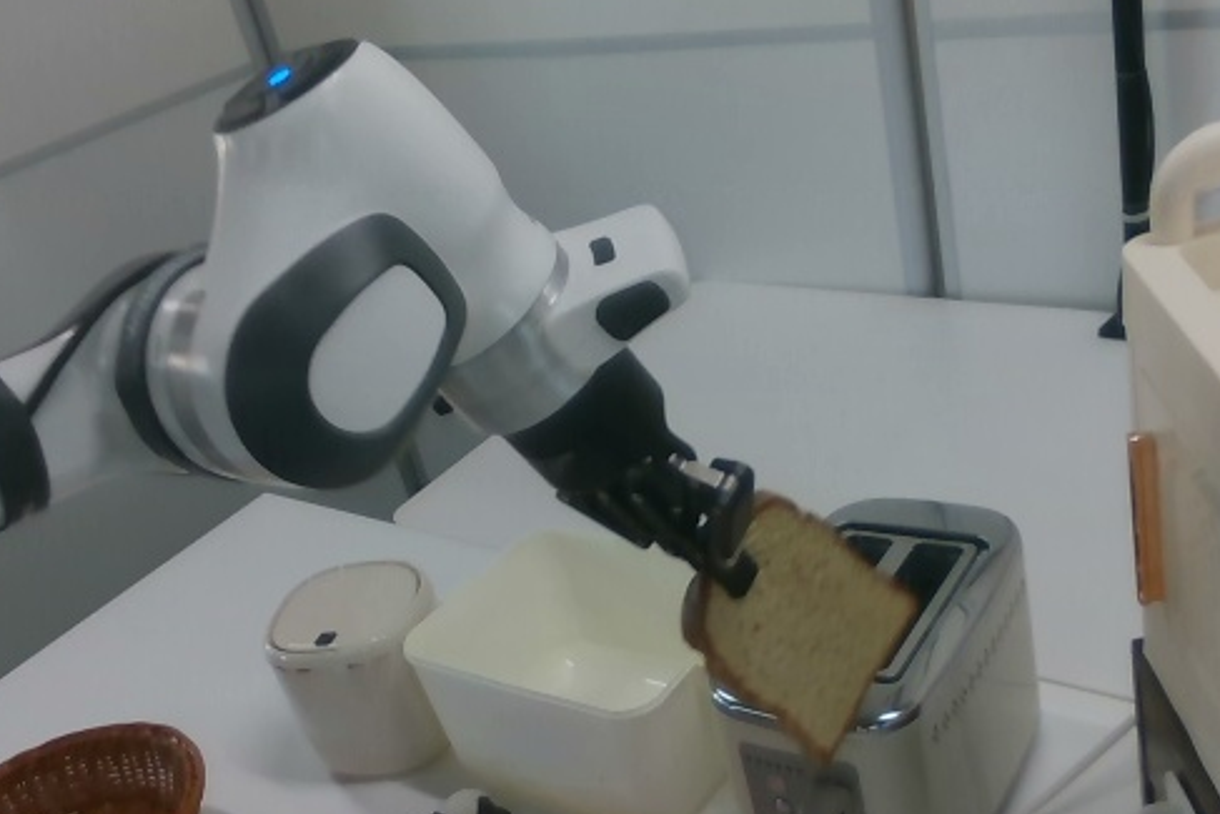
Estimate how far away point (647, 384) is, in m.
0.73
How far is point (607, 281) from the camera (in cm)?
67.0
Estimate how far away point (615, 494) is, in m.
0.78
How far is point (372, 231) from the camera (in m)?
0.60
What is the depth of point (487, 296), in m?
0.65
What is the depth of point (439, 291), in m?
0.62
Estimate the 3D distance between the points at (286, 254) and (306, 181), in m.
0.03
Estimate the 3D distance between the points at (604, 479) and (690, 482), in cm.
4.5
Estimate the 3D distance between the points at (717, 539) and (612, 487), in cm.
6.0
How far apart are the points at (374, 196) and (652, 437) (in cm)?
18.6
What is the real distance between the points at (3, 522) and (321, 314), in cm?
17.0
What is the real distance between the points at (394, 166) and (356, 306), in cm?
6.4
